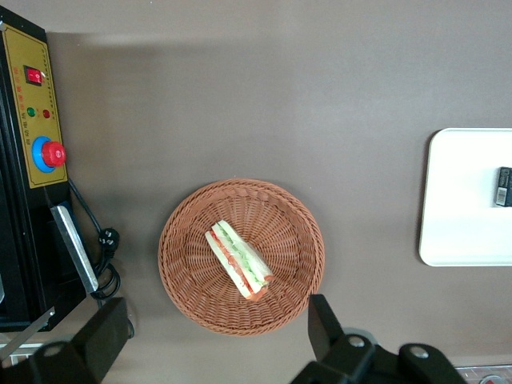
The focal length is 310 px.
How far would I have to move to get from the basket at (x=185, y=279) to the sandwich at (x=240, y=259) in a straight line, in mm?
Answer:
139
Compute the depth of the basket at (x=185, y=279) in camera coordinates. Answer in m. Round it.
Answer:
0.58
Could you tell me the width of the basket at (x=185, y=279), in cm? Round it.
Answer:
29
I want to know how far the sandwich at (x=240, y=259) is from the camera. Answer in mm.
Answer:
505
